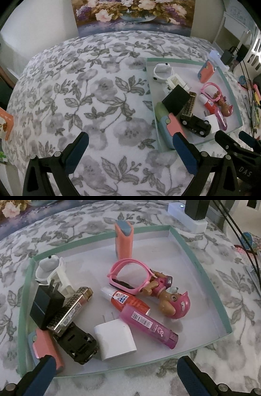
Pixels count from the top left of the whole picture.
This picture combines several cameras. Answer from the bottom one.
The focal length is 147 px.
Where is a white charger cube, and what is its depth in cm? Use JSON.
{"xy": [115, 339], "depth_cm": 16.4}
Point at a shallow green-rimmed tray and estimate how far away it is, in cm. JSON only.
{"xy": [156, 251], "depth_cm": 24.8}
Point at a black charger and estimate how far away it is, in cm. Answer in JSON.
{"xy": [195, 205], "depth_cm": 21.7}
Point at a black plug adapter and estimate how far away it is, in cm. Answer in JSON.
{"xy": [45, 305], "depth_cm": 17.6}
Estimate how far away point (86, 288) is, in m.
0.206
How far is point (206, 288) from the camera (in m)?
0.196
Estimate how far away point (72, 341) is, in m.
0.165
